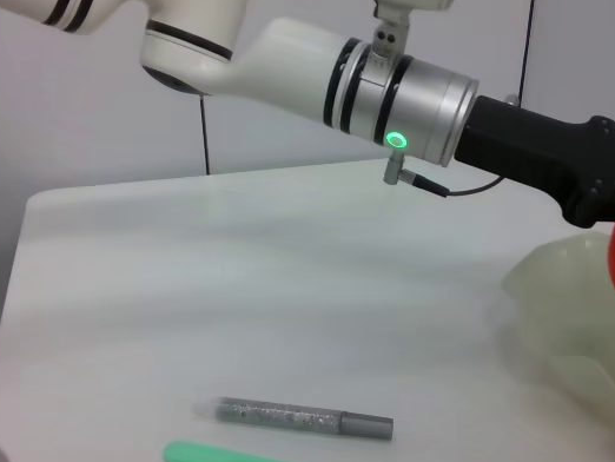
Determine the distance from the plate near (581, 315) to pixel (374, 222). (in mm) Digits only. 246
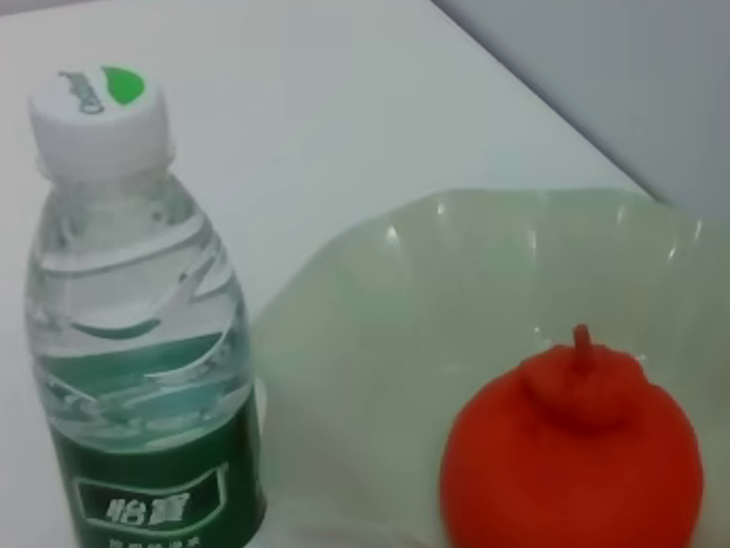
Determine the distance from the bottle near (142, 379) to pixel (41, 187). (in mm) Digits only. 301
